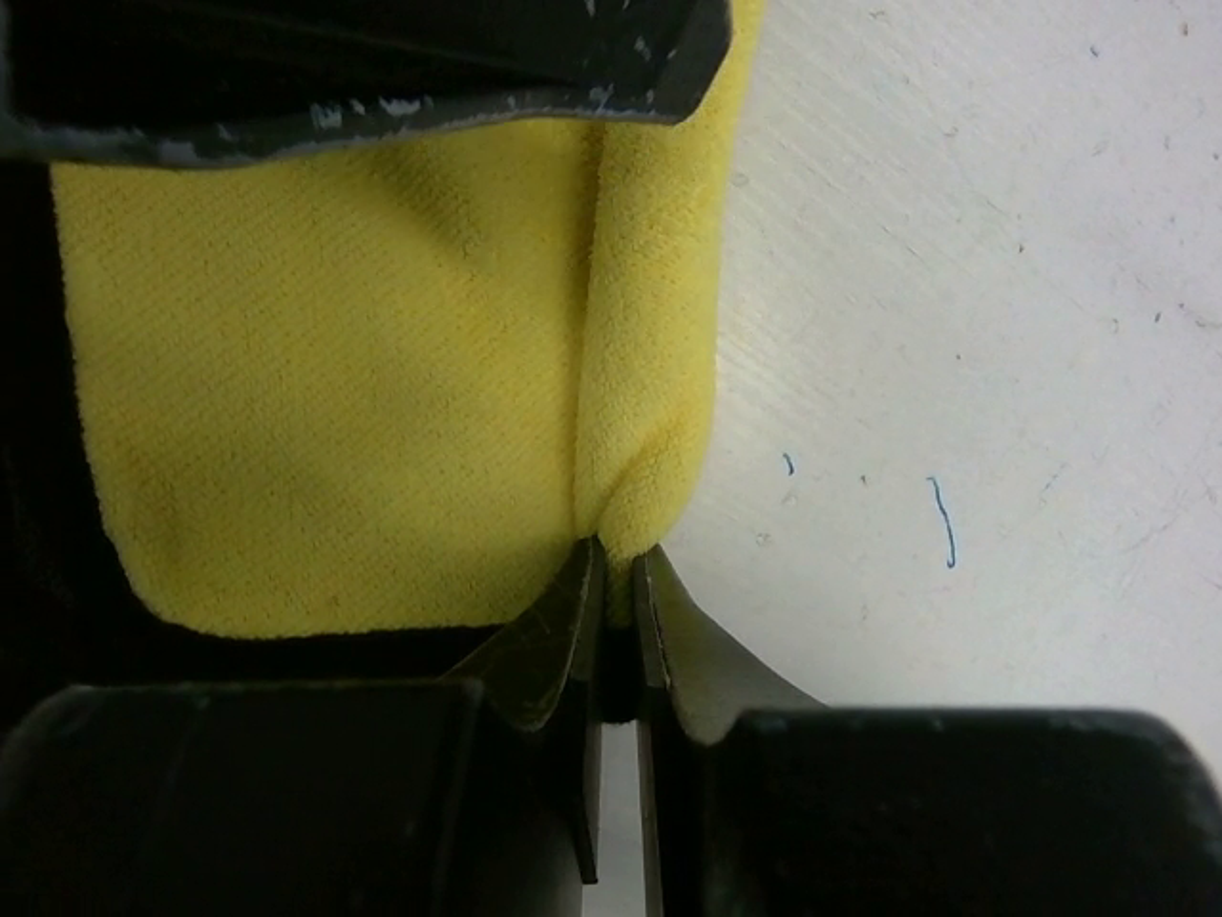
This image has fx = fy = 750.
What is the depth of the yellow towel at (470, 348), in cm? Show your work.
True span ≈ 11.1 cm
Endpoints: (85, 442), (716, 289)
Apparent span = √((716 − 85)² + (442 − 289)²) = 649 px
Distance from the camera = focal length × true span ÷ apparent span = 750 × 11.1 ÷ 649 = 12.8 cm
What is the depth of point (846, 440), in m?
0.17
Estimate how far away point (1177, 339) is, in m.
0.19
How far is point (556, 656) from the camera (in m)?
0.09
